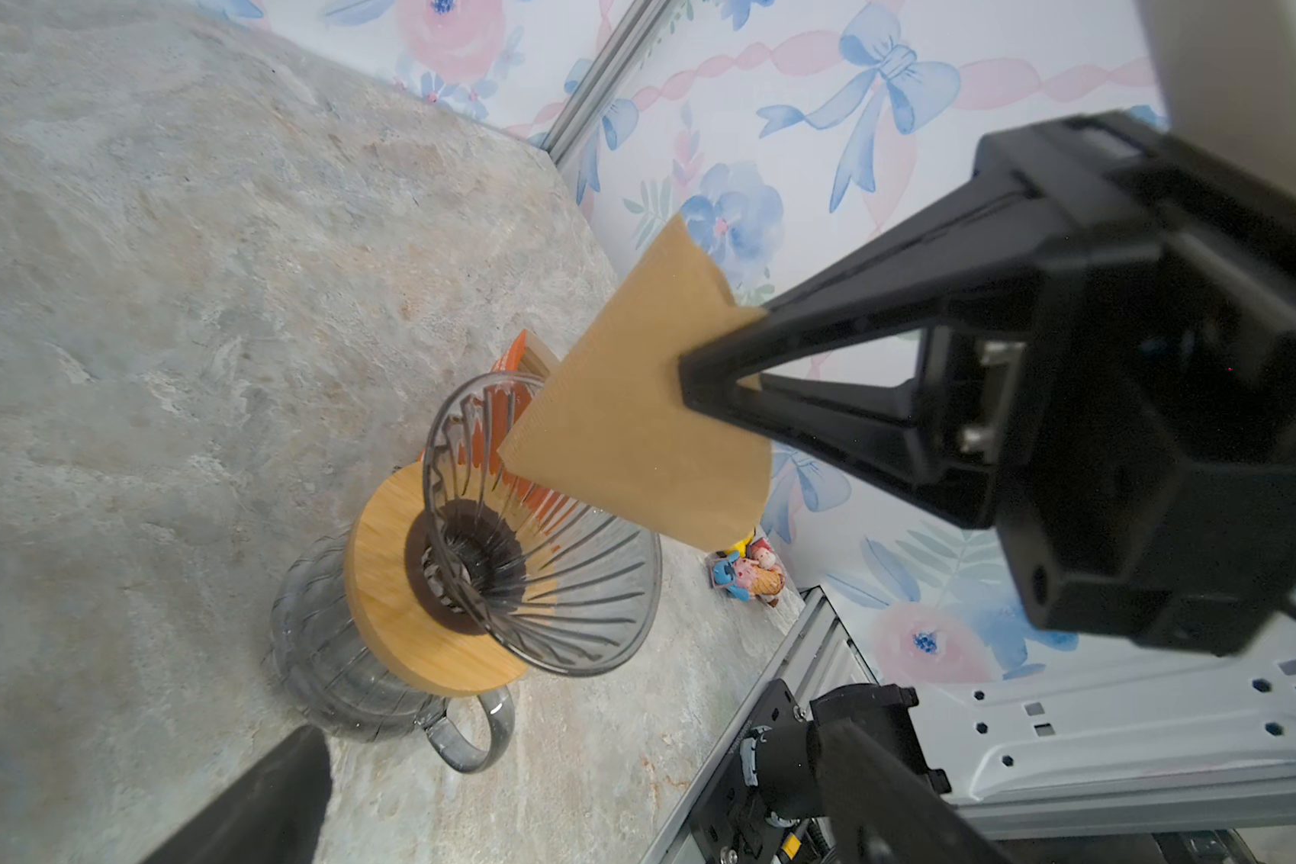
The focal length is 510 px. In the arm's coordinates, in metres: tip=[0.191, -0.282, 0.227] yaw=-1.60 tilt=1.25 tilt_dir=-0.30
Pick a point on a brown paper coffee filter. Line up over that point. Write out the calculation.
Brown paper coffee filter: at (645, 431)
Where the gripper would land: (266, 847)
Error right in the image ≈ 0.026 m
Error up in the image ≈ 0.088 m
Image right, in the arm's axes = (cos(yaw), sin(yaw)) = (cos(-1.60), sin(-1.60)) = (-0.029, -1.000)
Image up, in the arm's axes = (-sin(yaw), cos(yaw)) = (1.000, -0.029)
Move = error right × image right + error up × image up = 0.026 × (-0.029, -1.000) + 0.088 × (1.000, -0.029) = (0.087, -0.029) m
Target = tip + move = (0.191, -0.282) + (0.087, -0.029) = (0.278, -0.311) m
Distance to move = √(0.087² + (-0.029)²) = 0.092 m
Already lined up (within 0.02 m)? 0.092 ≥ 0.02, so no
